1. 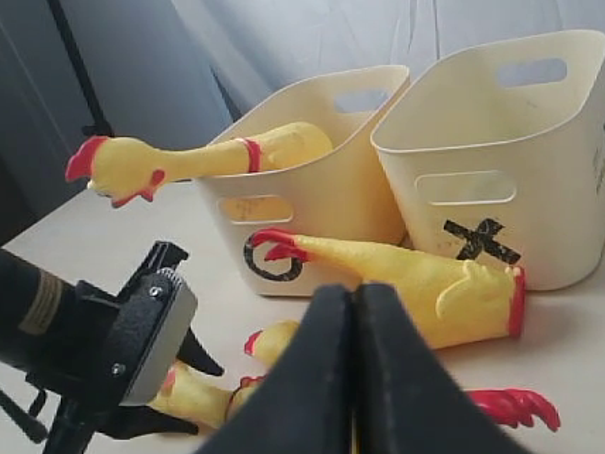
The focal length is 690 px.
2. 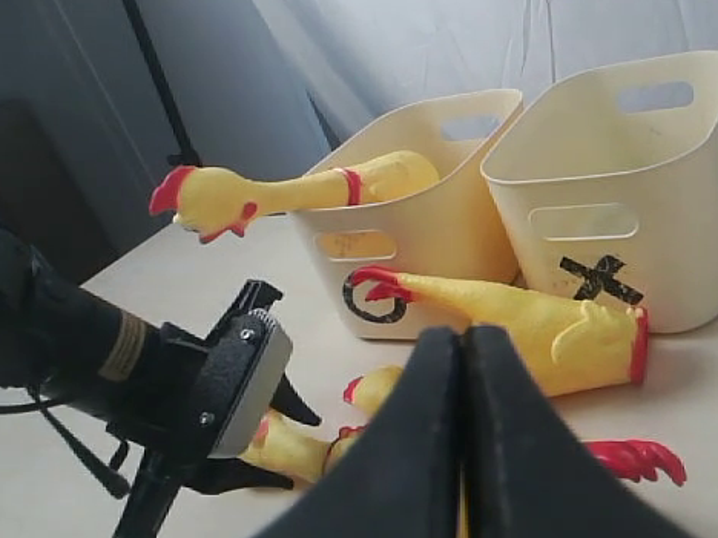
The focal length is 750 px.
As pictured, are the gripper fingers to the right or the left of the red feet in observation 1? left
